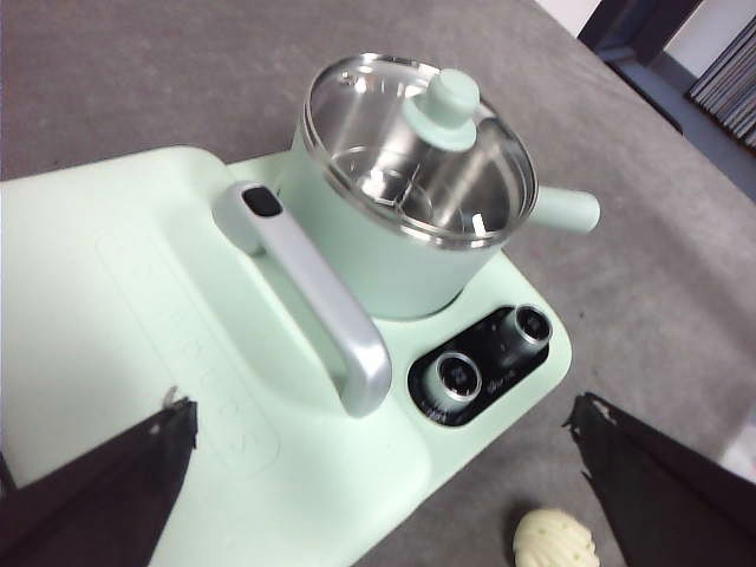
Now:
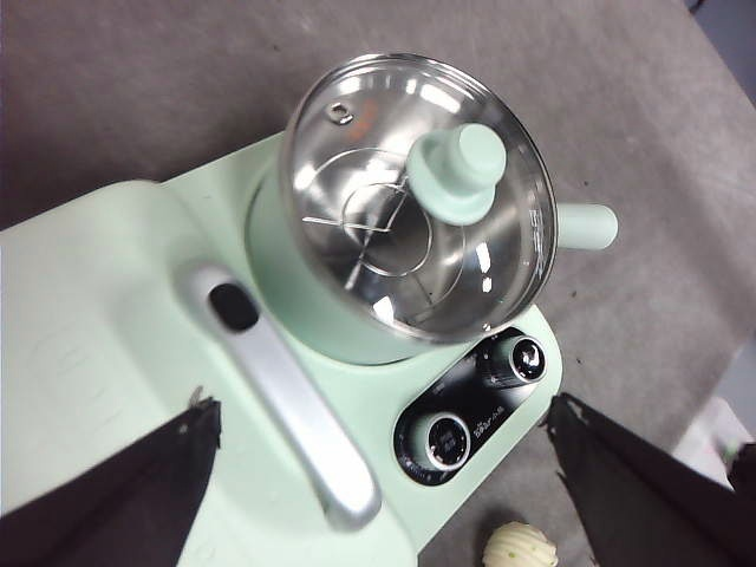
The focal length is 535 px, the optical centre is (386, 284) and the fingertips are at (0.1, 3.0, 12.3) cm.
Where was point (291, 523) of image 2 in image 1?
[308, 401]
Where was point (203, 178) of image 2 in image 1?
[240, 168]
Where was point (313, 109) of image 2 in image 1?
[326, 80]
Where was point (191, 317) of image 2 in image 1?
[228, 233]
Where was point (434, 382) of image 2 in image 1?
[446, 340]
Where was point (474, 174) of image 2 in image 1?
[454, 97]
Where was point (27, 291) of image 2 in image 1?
[97, 204]
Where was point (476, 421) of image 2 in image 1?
[488, 379]
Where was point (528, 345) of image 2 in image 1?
[532, 313]
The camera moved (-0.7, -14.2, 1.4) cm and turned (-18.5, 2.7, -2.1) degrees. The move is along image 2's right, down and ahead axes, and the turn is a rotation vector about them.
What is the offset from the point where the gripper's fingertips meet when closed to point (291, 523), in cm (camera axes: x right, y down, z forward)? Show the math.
Same point in image 1: (308, 401)
Lens distortion: small
Corrected for the turn = (308, 401) rotated by (18.5, -2.7, 2.1) degrees = (282, 223)
Disparity in y = 223 - 523 = -300 px
Pixels from centre = 223 - 284 = -61 px
Depth = (focal length × move down - pixels from centre × move ahead) / disparity = (535 × (-14.2) - (-61) × 1.4) / (-300) = (-7597 - (-85.4)) / (-300) = -7511.6 / (-300) = 25.0 cm
Right of the camera = (x - centre x) × depth / focal length = (291 - 386) × 25.0 / 535 = -4.4 cm
Down from the camera = (y - centre y) × depth / focal length = (523 - 284) × 25.0 / 535 = 11.2 cm
From the fingertips = (right, down, depth) - fingertips = (-4.4, 11.2, 25.0) - (0.1, 3.0, 12.3) = (-4.5, 8.2, 12.7) cm
Is that point where the fingertips would close? no
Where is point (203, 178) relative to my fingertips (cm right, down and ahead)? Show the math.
Same point in image 1: (240, 168)
Lens distortion: small
Corrected for the turn = (240, 168) rotated by (18.5, -2.7, 2.1) degrees = (198, -45)
Disparity in y = -45 - 178 = -223 px
Pixels from centre = -45 - 284 = -329 px
Depth = (focal length × move down - pixels from centre × move ahead) / disparity = (535 × (-14.2) - (-329) × 1.4) / (-223) = (-7597 - (-460.6)) / (-223) = -7136.4 / (-223) = 32.0 cm
Right of the camera = (x - centre x) × depth / focal length = (203 - 386) × 32.0 / 535 = -10.9 cm
Down from the camera = (y - centre y) × depth / focal length = (178 - 284) × 32.0 / 535 = -6.3 cm
From the fingertips = (right, down, depth) - fingertips = (-10.9, -6.3, 32.0) - (0.1, 3.0, 12.3) = (-11.0, -9.3, 19.7) cm
Is that point where the fingertips would close? no
